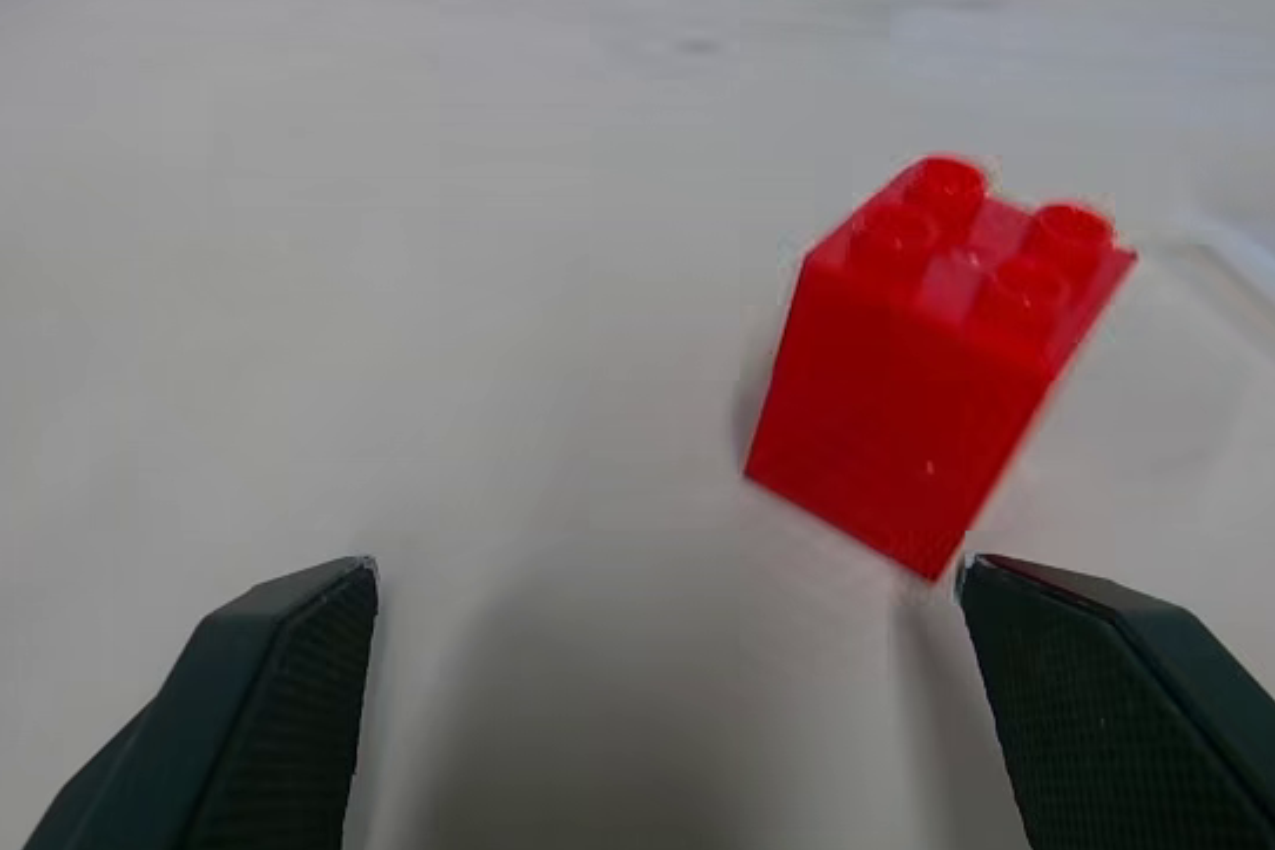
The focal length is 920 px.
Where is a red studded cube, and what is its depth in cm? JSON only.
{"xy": [942, 311], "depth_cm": 9.4}
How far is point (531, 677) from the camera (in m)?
0.103
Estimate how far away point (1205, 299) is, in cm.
14.7
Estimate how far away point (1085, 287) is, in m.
0.098
